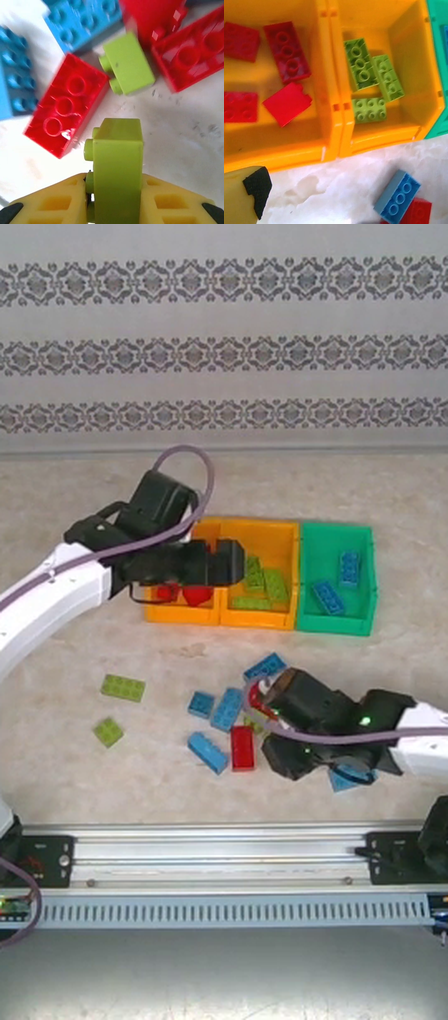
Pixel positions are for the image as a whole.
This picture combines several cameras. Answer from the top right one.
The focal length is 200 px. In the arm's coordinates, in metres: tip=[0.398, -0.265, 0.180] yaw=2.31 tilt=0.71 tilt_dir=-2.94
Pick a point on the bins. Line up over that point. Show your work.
Bins: pixel (332, 128)
Spot straight below the gripper: (317, 153)
Error right in the image ≈ 0.007 m
Error up in the image ≈ 0.025 m
Image right, in the arm's axes = (cos(yaw), sin(yaw)) = (cos(2.31), sin(2.31)) = (-0.674, 0.739)
Image up, in the arm's axes = (-sin(yaw), cos(yaw)) = (-0.739, -0.674)
Move = error right * image right + error up * image up = 0.007 * (-0.674, 0.739) + 0.025 * (-0.739, -0.674) = (-0.023, -0.012) m
New position = tip + move = (0.398, -0.265) + (-0.023, -0.012) = (0.375, -0.277) m
Length of the move = sqrt((-0.023)^2 + (-0.012)^2) = 0.026 m
Lined up to begin with (within 0.02 m)? 0.026 >= 0.02, so no
